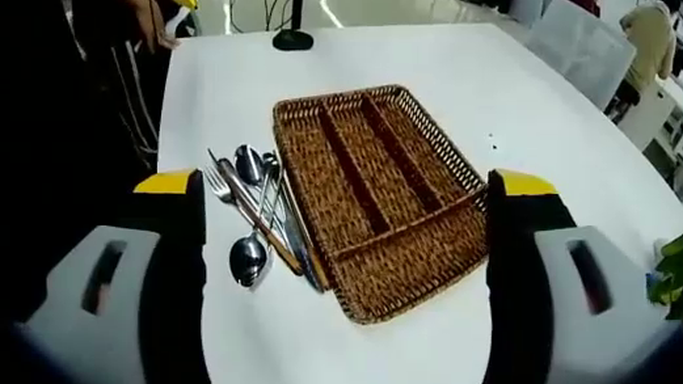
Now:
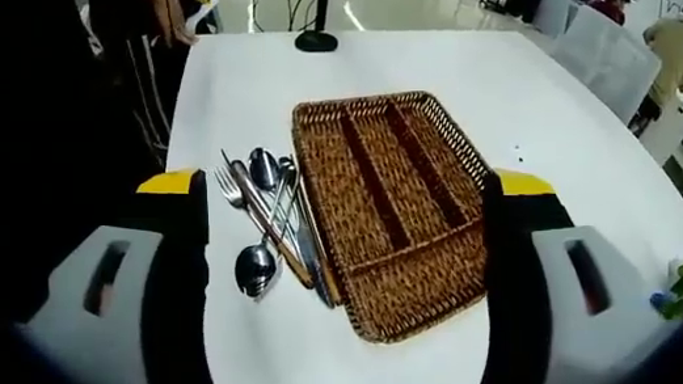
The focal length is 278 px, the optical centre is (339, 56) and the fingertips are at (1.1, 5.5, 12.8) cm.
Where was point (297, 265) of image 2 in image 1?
[286, 254]
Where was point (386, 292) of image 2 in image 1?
[370, 276]
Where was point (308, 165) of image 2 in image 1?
[290, 159]
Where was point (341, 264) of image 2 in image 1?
[326, 249]
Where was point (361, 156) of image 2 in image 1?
[339, 149]
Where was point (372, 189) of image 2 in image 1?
[352, 179]
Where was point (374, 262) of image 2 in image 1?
[357, 247]
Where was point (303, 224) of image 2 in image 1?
[289, 215]
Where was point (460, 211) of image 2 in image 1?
[436, 197]
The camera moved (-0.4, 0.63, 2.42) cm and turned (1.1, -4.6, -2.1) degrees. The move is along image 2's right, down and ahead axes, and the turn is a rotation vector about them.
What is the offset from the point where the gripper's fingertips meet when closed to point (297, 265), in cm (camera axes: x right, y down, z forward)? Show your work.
Same point in image 1: (286, 254)
Lens distortion: too large to triangulate
Estimated depth ≈ 23.7 cm
Right of the camera ≈ -4.7 cm
Down from the camera ≈ 22.9 cm
Offset = (right, down, depth) − fingertips = (-4.7, 22.9, 23.7) − (1.1, 5.5, 12.8) = (-5.8, 17.4, 10.9) cm
Between the fingers? no
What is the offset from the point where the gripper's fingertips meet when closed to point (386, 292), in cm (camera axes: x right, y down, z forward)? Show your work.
Same point in image 1: (370, 276)
Lens distortion: too large to triangulate
Estimated depth ≈ 22.4 cm
Right of the camera ≈ 5.2 cm
Down from the camera ≈ 26.6 cm
Offset = (right, down, depth) − fingertips = (5.2, 26.6, 22.4) − (1.1, 5.5, 12.8) = (4.1, 21.1, 9.6) cm
Between the fingers? no
